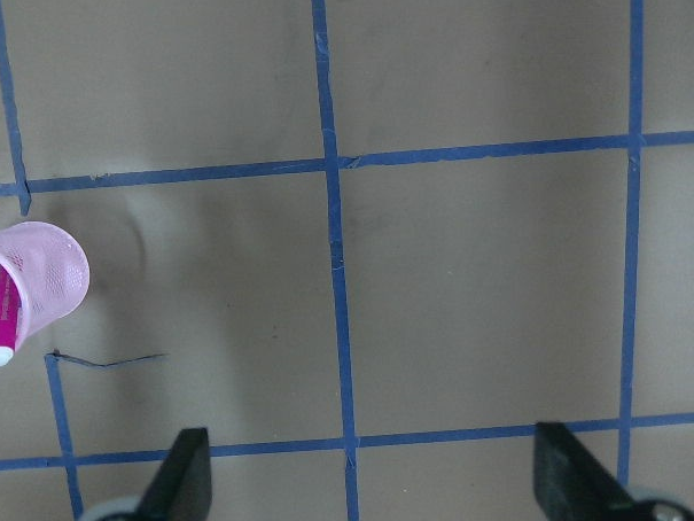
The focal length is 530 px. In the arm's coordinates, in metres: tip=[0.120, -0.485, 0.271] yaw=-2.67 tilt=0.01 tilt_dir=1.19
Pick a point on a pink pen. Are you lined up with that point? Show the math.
Pink pen: pixel (4, 317)
Going straight down, the gripper lands at: (346, 277)
Offset right in the picture ≈ -0.228 m
Offset up in the picture ≈ -0.006 m
Picture right, in the arm's axes = (cos(yaw), sin(yaw)) = (cos(-2.67), sin(-2.67)) = (-0.891, -0.454)
Picture up, in the arm's axes = (-sin(yaw), cos(yaw)) = (0.454, -0.891)
Move = offset right × picture right + offset up × picture up = -0.228 × (-0.891, -0.454) + (-0.006) × (0.454, -0.891) = (0.200, 0.109) m
Target = tip + move = (0.120, -0.485) + (0.200, 0.109) = (0.320, -0.376) m
Length of the move = √(0.200² + 0.109²) = 0.228 m
Lined up (within 0.02 m)? 0.228 ≥ 0.02, so no
